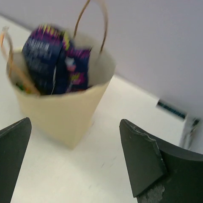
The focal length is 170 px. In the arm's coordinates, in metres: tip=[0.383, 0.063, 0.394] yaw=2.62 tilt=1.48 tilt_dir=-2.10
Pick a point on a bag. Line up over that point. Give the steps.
Bag: at (63, 111)
Where the gripper would land: (62, 184)
Offset right in the image ≈ -0.012 m
Offset up in the image ≈ 0.098 m
Image right, in the arm's axes = (cos(yaw), sin(yaw)) = (cos(2.62), sin(2.62)) = (-0.867, 0.498)
Image up, in the arm's axes = (-sin(yaw), cos(yaw)) = (-0.498, -0.867)
Move = offset right × image right + offset up × image up = -0.012 × (-0.867, 0.498) + 0.098 × (-0.498, -0.867) = (-0.038, -0.091) m
Goal = tip + move = (0.383, 0.063) + (-0.038, -0.091) = (0.345, -0.028) m
Length of the move = √((-0.038)² + (-0.091)²) = 0.099 m
Lined up already (within 0.02 m)? 0.099 ≥ 0.02, so no
